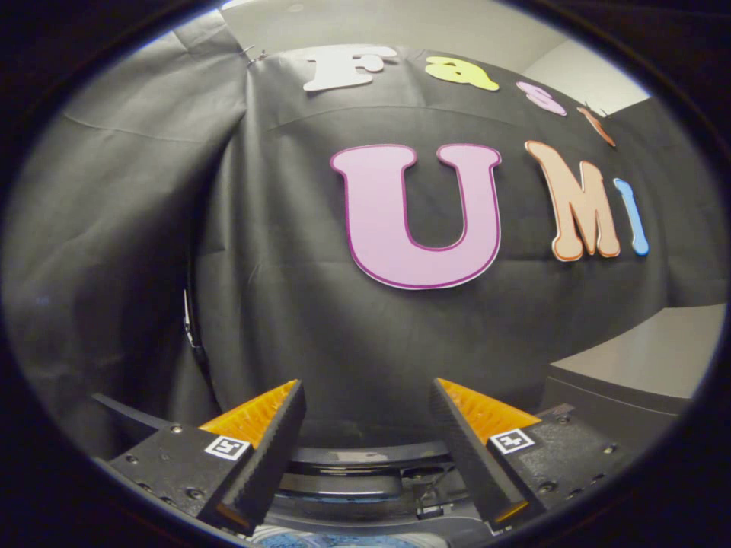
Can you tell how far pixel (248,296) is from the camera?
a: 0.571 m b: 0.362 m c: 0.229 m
b
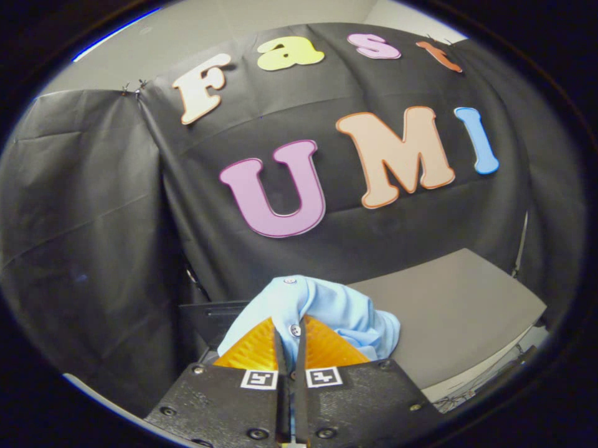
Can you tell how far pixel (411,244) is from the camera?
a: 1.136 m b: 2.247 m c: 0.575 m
c
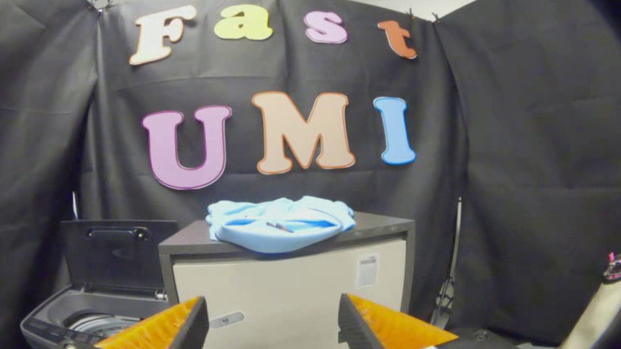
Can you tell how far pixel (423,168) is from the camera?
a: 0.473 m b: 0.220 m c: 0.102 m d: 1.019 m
d
